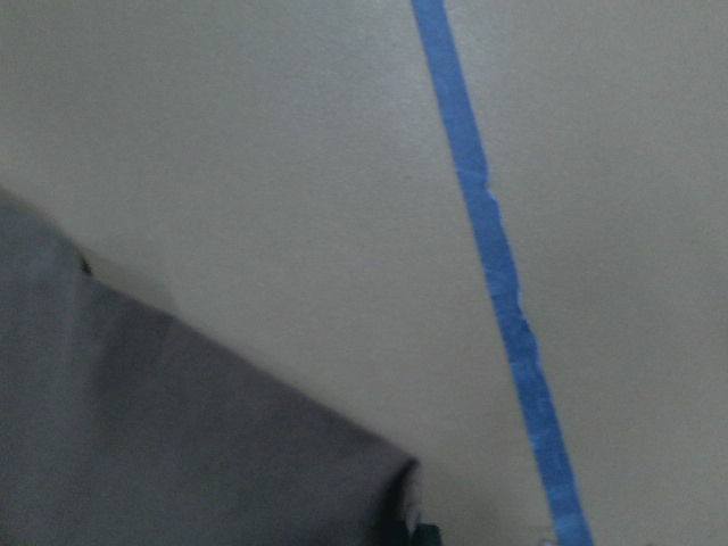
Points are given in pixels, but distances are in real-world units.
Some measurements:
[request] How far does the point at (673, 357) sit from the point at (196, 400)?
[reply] approx 15 cm
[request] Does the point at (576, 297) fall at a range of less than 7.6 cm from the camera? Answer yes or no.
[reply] No
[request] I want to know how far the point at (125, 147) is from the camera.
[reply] It's 18 cm away.
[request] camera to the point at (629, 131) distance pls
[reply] Estimated at 17 cm.
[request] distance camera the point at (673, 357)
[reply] That's 16 cm.
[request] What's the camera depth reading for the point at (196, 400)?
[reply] Around 17 cm.
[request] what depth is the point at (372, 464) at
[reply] 16 cm, roughly.
